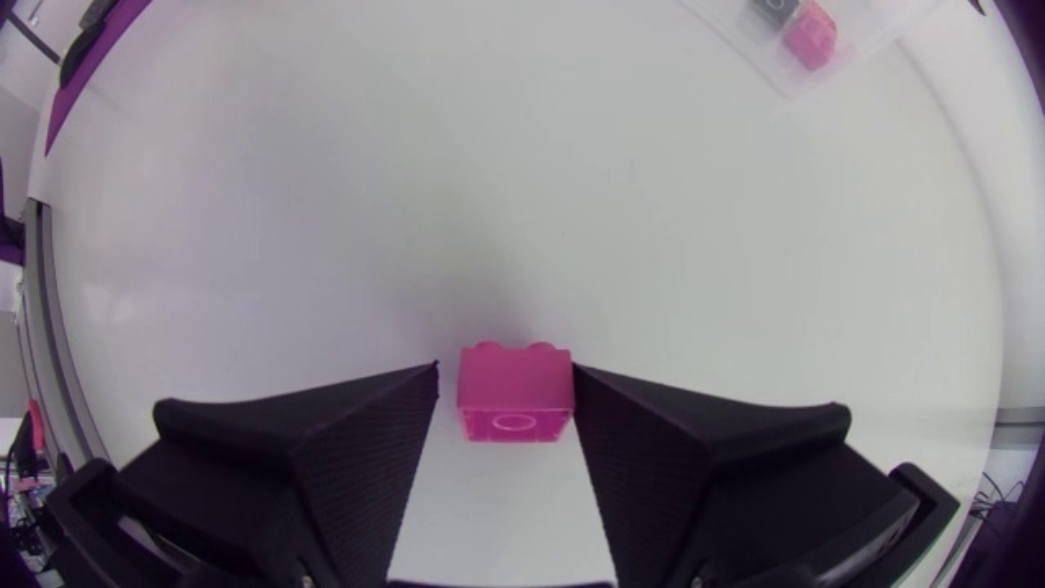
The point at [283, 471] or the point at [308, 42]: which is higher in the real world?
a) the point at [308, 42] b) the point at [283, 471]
b) the point at [283, 471]
